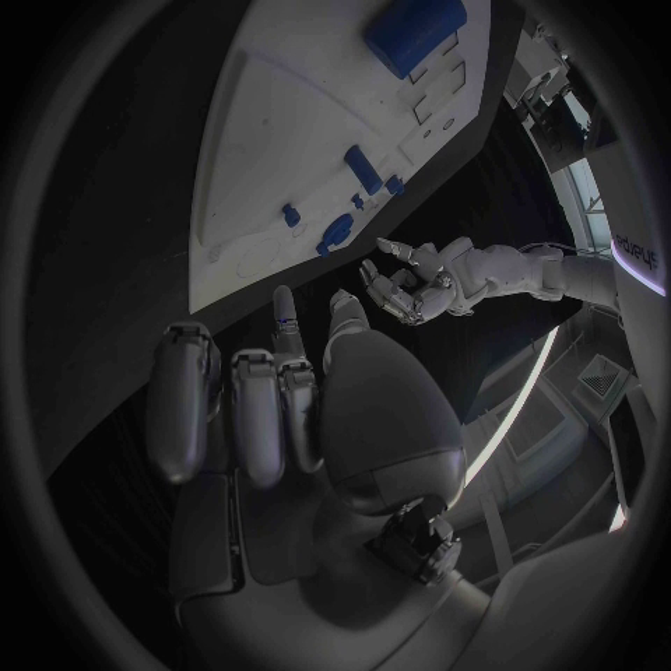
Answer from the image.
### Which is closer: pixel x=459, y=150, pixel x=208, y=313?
pixel x=208, y=313

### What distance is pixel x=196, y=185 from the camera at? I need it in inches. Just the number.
3.4

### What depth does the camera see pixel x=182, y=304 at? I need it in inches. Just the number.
6.6

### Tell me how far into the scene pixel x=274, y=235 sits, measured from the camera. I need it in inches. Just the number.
7.8

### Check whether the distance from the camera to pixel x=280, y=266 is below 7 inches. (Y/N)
N

